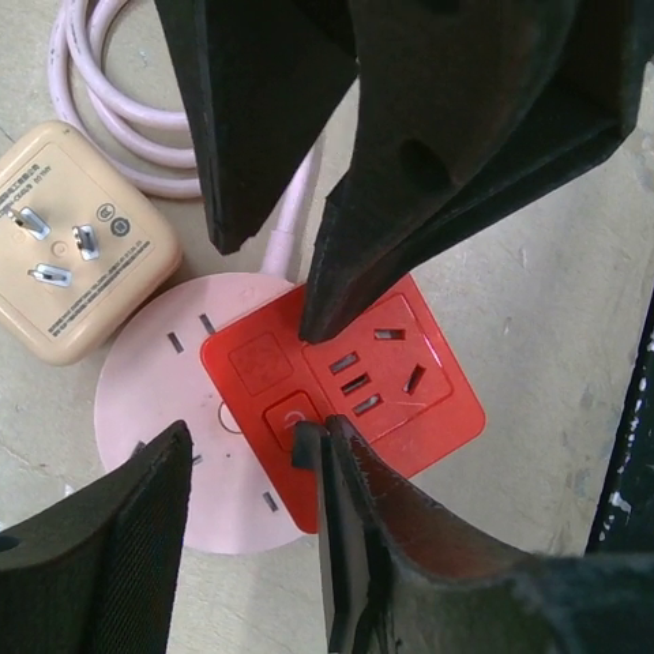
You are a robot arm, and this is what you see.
Input: Splitting the picture with one vertical line so the red square socket adapter and the beige square plug block seen at 55,244 land on different sides, which side gets the beige square plug block seen at 55,244: left or right?
Output: Left
Input: Which way should the round pink socket slide to reach the farther side edge of the photo, left or right?
Output: Right
Input: One statement says the round pink socket is right of the image centre; another says it is left. Which should be accepted, the second or the first?
Output: The second
Input: Would the beige square plug block seen at 55,244 have to move rightward in the picture to reach its centre?
Output: Yes
